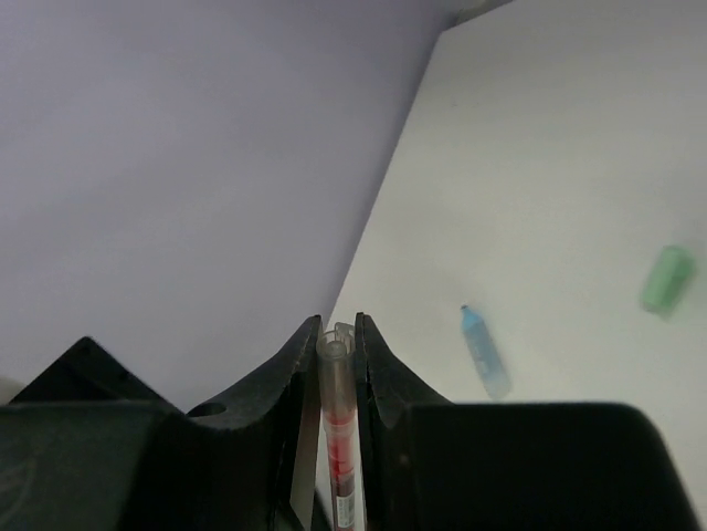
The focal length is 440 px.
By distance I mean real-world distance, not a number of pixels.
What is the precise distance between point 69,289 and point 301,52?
48.2 centimetres

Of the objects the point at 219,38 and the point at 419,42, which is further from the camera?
the point at 419,42

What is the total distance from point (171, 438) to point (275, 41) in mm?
697

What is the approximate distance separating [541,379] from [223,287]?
506mm

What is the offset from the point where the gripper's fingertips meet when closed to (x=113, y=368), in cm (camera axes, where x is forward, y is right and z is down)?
(15.5, -16.5, 5.1)

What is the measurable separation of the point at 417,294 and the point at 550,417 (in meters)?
0.510

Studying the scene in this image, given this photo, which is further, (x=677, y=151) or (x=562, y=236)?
(x=562, y=236)

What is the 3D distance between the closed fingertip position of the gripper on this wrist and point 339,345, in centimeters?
1.3

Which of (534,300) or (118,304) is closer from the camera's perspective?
(534,300)

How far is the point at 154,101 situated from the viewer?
600 millimetres

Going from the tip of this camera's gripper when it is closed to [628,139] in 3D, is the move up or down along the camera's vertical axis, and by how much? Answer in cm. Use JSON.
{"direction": "up", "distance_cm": 12.1}

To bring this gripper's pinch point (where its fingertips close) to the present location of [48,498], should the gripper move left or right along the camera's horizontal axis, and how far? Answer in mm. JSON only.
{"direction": "left", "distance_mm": 16}

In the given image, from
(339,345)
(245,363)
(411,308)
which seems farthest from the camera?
(245,363)

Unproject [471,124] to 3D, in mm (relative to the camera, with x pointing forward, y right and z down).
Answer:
(546, 145, -181)

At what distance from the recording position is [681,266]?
0.270 meters

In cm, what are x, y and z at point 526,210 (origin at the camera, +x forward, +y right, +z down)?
(41.8, 16.4, -5.5)

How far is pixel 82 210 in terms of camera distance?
60.2 centimetres

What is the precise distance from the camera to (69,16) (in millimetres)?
546

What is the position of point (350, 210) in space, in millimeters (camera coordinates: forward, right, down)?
(738, -8, -97)

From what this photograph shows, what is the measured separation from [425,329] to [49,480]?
485 millimetres

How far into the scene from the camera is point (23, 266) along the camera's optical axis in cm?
58.9

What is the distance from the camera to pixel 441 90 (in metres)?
0.646

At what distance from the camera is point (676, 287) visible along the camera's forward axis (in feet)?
0.898

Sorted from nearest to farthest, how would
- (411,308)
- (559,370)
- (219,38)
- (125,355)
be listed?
(559,370) → (411,308) → (219,38) → (125,355)

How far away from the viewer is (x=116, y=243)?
62.8 centimetres

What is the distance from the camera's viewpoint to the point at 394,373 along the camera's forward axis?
0.306 ft

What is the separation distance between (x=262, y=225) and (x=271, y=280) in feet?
0.306
